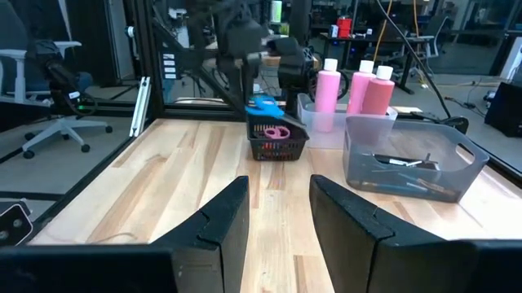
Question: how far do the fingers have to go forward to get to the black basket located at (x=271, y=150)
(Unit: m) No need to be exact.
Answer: 0.36

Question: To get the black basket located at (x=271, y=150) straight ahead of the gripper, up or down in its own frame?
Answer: down

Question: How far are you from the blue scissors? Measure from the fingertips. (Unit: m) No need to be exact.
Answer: 0.34

